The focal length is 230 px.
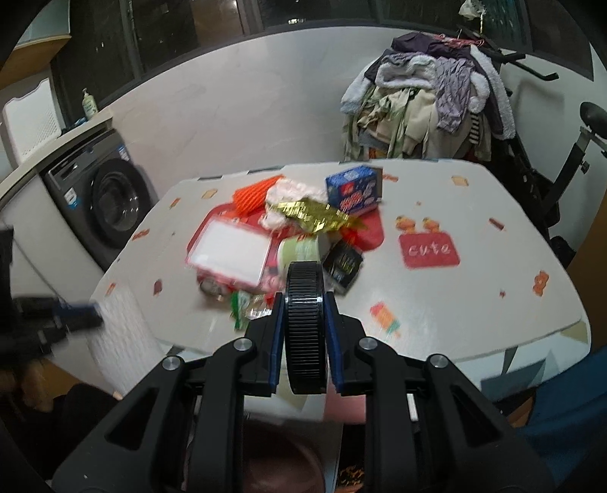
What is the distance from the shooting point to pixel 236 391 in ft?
0.19

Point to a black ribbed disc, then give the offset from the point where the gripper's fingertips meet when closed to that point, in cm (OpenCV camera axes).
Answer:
(305,326), offset (0.0, 0.4, -2.2)

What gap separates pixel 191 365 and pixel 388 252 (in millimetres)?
325

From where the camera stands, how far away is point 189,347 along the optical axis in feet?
0.92

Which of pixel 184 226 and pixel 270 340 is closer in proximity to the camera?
pixel 270 340

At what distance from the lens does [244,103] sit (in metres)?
1.03

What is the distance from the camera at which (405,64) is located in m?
0.62

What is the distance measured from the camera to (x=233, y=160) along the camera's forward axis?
1242 mm

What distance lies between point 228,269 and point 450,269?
0.32m

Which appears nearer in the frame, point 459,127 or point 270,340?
point 270,340

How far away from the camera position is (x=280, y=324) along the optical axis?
0.302ft

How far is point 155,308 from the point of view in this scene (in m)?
0.34

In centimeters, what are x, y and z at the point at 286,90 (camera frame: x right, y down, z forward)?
(-9.1, -78.7, 101.7)

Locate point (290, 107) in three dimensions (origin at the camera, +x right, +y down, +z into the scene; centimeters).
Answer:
(-7.1, -71.6, 108.0)

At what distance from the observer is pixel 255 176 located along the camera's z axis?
63.5cm

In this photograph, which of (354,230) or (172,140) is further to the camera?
(172,140)

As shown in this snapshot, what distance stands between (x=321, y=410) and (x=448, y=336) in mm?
172

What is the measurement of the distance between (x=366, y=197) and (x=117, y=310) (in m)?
0.54
